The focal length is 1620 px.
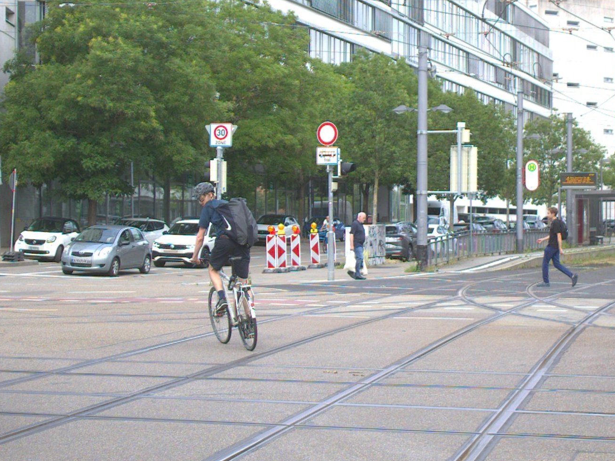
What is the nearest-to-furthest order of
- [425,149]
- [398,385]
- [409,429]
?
[409,429] → [398,385] → [425,149]

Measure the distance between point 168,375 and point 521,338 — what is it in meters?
6.72

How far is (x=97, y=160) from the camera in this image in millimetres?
60041

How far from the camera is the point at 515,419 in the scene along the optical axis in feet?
41.3

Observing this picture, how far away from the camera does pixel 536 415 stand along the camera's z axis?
12628 millimetres

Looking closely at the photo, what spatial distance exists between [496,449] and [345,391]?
374 centimetres

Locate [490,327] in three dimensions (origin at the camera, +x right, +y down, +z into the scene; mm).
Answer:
(2607, 1370, 23133)

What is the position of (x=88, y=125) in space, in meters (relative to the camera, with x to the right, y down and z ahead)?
(-8.08, -3.86, 59.87)

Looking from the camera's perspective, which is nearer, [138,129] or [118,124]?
[138,129]

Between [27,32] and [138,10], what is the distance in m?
9.17

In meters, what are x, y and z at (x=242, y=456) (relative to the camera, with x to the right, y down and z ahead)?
(-0.42, 1.44, 10.42)

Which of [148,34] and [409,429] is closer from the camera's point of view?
[409,429]

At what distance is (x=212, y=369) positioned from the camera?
1629cm

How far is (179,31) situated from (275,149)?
1615cm

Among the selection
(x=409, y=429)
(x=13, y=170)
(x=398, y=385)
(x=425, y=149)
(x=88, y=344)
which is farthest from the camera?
(x=425, y=149)

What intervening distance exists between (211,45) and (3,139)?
883 cm

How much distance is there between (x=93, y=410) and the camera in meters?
12.8

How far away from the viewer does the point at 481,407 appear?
43.2 feet

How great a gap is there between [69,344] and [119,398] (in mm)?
6221

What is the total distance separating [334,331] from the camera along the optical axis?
71.5ft

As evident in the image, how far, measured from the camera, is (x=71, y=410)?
12834mm

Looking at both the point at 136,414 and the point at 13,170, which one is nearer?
the point at 136,414

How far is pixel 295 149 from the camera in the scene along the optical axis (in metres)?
74.5
